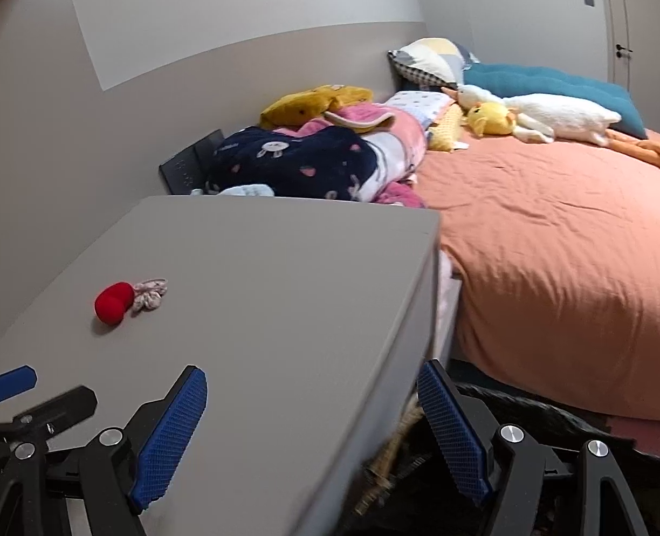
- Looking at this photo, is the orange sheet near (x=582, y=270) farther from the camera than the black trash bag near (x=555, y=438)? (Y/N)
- Y
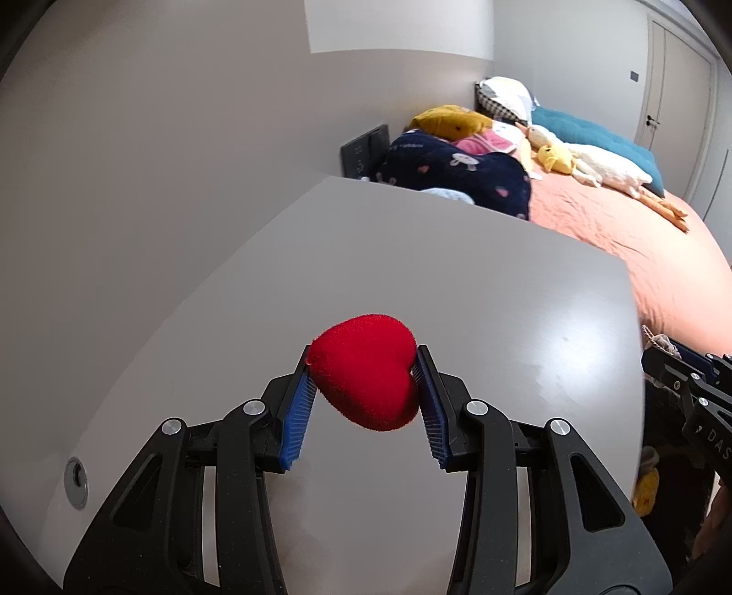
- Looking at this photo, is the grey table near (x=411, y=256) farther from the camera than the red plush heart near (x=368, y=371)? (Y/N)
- Y
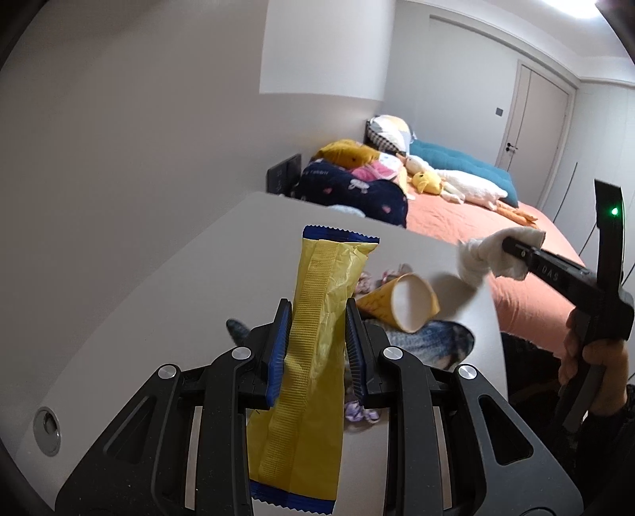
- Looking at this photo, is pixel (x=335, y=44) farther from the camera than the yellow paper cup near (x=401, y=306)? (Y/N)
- Y
